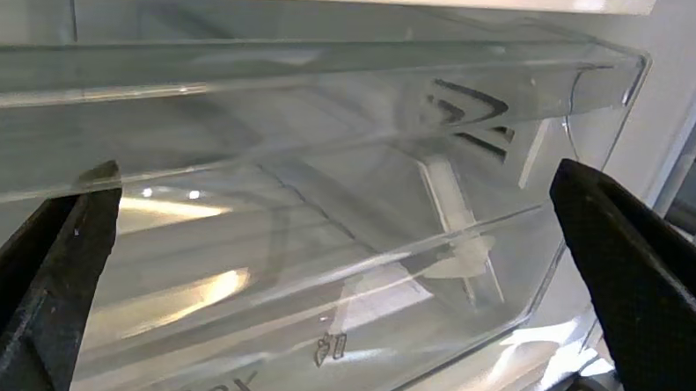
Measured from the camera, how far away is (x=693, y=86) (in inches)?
10.21

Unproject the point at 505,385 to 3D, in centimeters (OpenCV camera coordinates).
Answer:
(7.7, 9.4, 29.1)

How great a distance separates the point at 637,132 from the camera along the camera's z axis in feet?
0.858

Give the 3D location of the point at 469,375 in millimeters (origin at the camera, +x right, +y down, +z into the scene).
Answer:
(56, 84, 273)

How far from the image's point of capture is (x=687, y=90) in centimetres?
26.0

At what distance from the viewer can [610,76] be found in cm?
23.1

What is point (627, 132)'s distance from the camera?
259mm

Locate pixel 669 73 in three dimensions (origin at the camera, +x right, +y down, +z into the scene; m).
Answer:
(0.133, -0.051, 0.248)

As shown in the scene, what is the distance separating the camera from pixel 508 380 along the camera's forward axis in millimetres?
291

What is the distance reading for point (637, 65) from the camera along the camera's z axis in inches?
9.32

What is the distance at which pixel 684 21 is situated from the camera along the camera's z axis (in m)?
0.235

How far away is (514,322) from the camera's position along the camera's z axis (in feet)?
0.955
